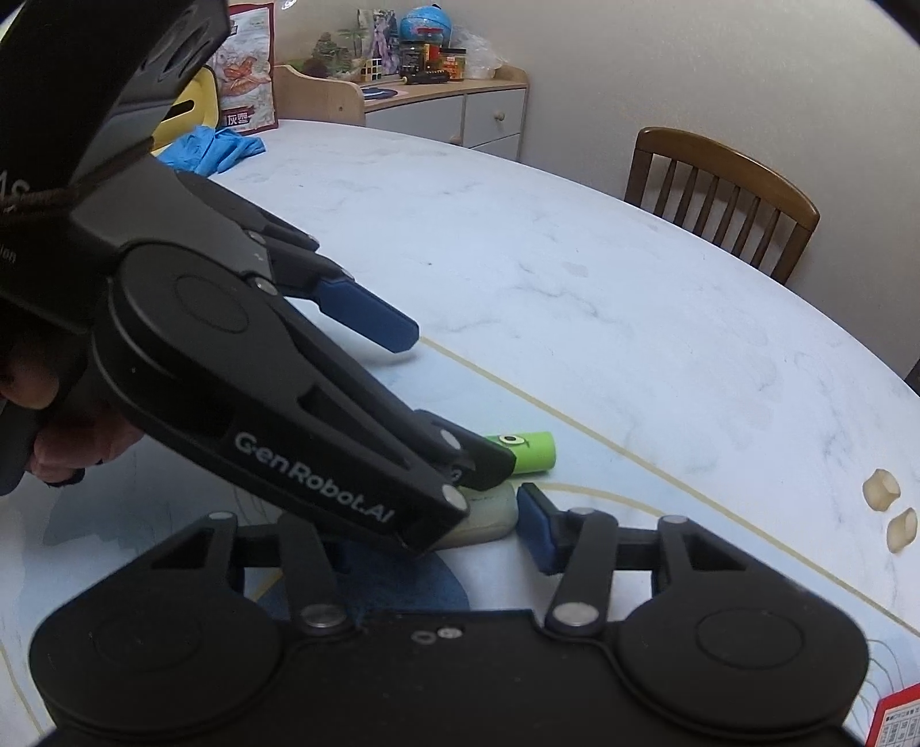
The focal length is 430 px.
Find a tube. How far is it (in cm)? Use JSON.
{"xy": [532, 451], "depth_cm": 17.5}
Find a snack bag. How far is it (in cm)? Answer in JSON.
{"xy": [244, 68], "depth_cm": 46.0}
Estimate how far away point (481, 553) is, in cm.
15.9
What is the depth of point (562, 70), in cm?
82.3
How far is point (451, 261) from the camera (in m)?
0.29
